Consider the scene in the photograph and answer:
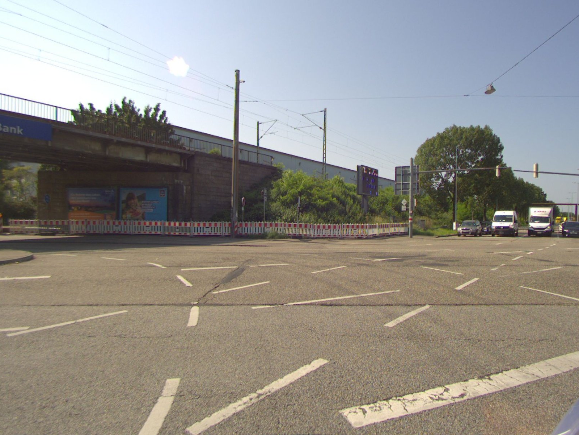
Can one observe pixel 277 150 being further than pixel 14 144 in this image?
Yes

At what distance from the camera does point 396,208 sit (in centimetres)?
4277

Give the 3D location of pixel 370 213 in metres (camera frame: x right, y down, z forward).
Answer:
(8.49, -0.39, 37.18)

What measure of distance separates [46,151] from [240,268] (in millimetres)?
20061

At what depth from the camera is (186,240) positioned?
2253 cm

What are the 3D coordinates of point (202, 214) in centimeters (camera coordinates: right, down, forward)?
(-689, -26, 2901)

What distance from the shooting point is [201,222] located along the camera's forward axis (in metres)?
26.3

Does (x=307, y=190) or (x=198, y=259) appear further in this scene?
(x=307, y=190)

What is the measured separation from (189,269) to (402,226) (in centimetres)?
2651

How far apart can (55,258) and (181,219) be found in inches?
619

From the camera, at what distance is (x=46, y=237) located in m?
23.4

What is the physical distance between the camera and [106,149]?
24.0 metres

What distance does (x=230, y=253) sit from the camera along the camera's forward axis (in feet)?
44.7

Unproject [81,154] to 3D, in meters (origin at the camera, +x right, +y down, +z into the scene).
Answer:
(-13.80, -4.03, 24.59)

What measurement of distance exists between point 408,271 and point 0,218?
95.9 feet

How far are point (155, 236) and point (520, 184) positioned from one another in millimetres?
73139

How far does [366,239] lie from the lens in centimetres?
2528

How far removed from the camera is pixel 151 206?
2770cm

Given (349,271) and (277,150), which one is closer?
(349,271)

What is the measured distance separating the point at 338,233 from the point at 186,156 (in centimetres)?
1314

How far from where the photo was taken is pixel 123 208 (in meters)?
27.7

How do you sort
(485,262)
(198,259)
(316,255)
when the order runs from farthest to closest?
1. (316,255)
2. (198,259)
3. (485,262)

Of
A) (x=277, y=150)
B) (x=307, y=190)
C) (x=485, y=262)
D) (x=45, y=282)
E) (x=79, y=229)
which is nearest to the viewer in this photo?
(x=45, y=282)
